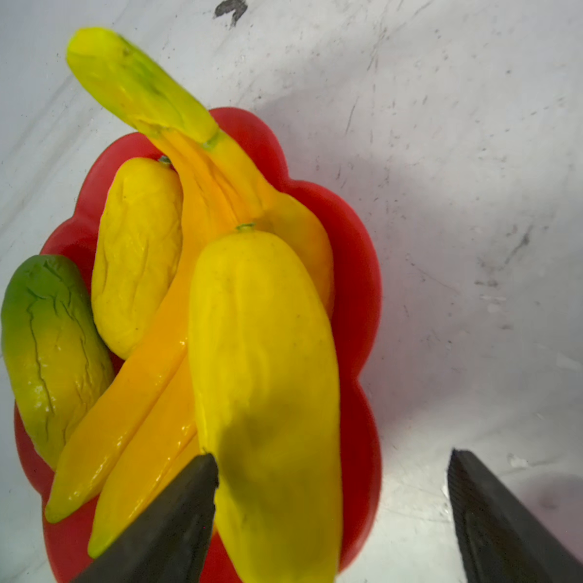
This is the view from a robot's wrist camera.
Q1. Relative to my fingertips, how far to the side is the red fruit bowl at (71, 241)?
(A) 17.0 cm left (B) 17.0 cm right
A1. (A) 17.0 cm left

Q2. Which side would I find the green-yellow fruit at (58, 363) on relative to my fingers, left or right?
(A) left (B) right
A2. (A) left

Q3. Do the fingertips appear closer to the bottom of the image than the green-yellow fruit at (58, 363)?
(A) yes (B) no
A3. (A) yes

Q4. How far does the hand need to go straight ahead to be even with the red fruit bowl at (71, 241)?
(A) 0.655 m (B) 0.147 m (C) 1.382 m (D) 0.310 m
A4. (B) 0.147 m

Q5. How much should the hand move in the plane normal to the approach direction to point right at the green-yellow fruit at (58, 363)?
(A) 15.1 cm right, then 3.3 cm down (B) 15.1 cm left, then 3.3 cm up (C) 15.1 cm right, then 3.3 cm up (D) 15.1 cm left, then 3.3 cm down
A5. (D) 15.1 cm left, then 3.3 cm down

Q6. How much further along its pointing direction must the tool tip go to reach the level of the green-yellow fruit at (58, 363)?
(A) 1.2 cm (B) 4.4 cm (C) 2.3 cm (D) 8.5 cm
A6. (D) 8.5 cm

